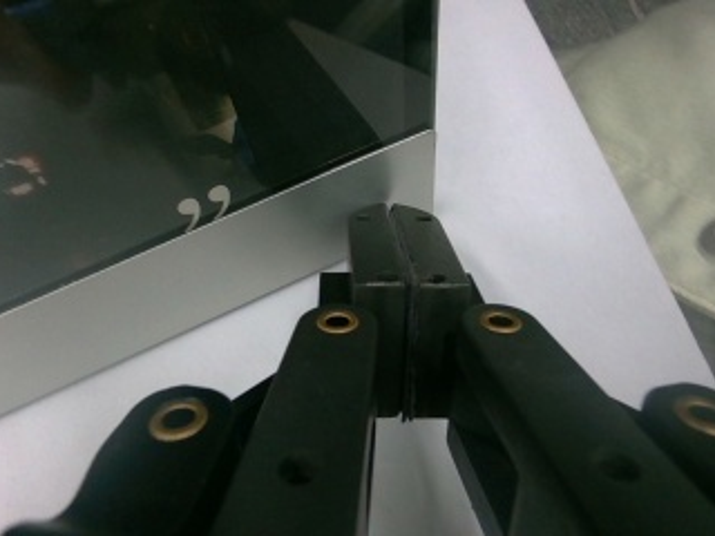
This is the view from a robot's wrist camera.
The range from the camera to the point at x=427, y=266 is 8 cm.
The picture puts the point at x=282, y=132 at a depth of 8 cm.
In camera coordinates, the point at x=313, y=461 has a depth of 5 cm.
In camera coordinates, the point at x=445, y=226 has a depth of 12 cm.
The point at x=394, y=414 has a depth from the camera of 9 cm.
